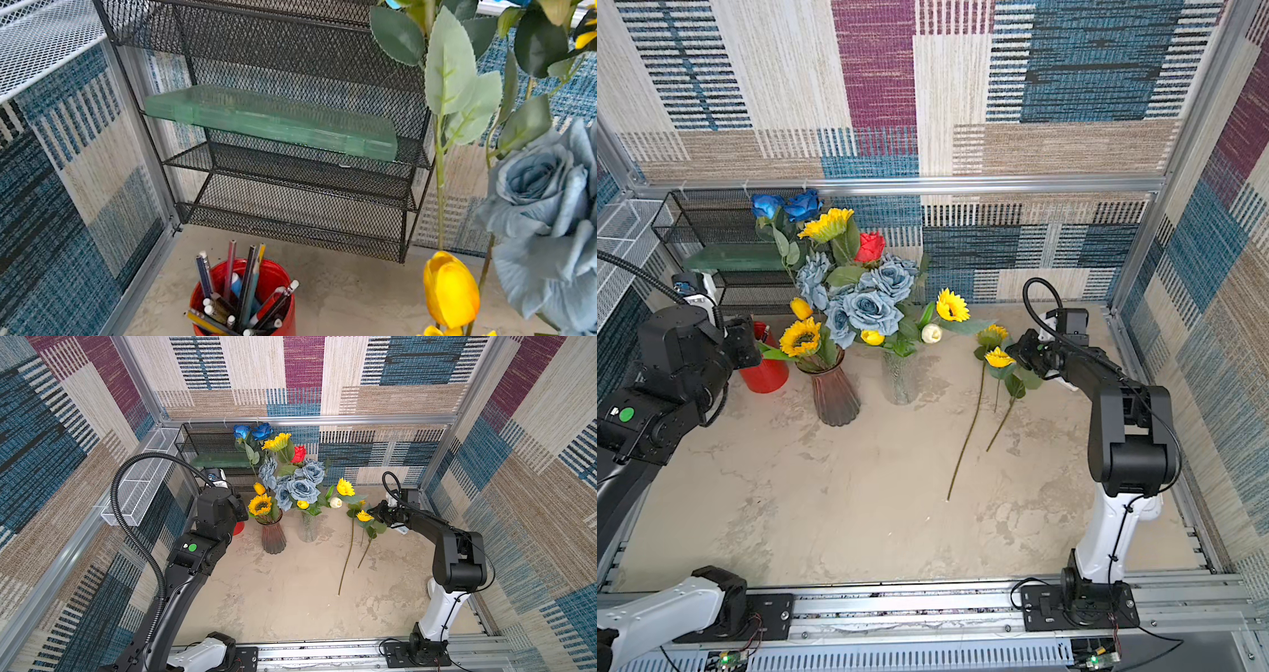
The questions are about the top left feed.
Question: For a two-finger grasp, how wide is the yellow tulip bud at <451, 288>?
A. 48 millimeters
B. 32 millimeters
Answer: B

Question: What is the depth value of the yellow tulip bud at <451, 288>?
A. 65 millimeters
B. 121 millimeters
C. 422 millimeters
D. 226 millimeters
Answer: D

